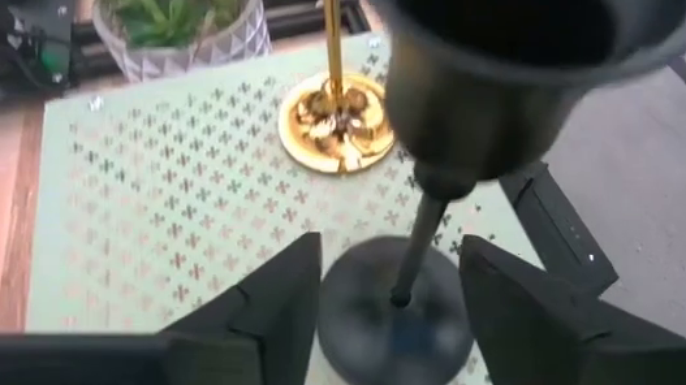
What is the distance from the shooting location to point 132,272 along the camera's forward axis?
7.75 inches

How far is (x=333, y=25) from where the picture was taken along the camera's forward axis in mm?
167

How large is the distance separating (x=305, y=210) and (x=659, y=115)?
160.3 centimetres

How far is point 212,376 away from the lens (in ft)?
0.146

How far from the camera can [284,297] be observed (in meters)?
0.072

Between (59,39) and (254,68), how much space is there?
0.323 meters

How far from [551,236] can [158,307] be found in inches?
26.86

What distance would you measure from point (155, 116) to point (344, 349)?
0.165 m

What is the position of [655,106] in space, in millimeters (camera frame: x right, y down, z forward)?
(1056, -292, 1387)

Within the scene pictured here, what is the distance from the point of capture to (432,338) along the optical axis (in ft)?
0.541

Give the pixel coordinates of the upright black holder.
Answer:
[456, 112]

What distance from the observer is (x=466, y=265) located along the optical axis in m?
0.095

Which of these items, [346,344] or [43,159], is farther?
[43,159]

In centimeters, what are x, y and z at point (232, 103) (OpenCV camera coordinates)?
(-6.3, -5.1, 24.2)

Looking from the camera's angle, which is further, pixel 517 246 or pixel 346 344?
pixel 517 246

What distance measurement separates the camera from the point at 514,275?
0.077 metres

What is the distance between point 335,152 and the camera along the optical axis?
0.705ft

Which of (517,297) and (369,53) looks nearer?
(517,297)
